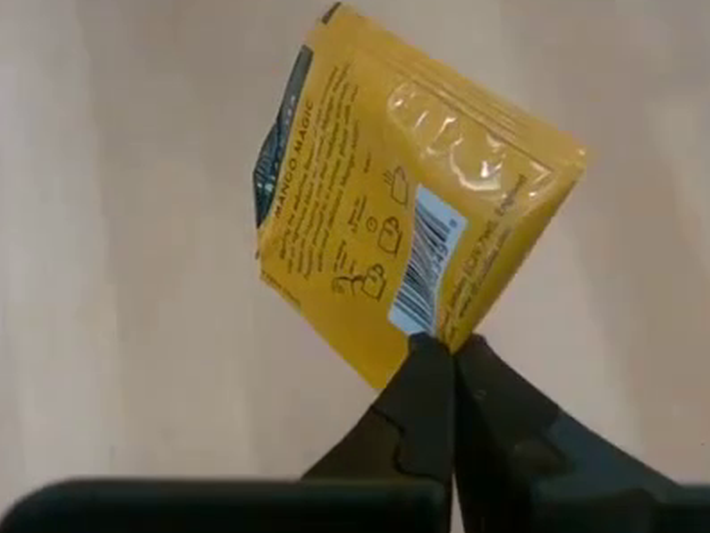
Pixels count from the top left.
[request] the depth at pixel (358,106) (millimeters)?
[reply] Estimated at 110 millimeters.
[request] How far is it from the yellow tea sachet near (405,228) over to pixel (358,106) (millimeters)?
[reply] Somewhere around 25 millimeters.
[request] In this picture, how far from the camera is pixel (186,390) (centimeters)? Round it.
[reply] About 23 centimeters from the camera.
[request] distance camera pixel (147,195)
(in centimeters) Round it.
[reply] It's about 25 centimeters away.
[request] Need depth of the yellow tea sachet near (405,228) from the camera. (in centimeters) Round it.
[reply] About 11 centimeters.
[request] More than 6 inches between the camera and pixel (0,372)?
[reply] yes
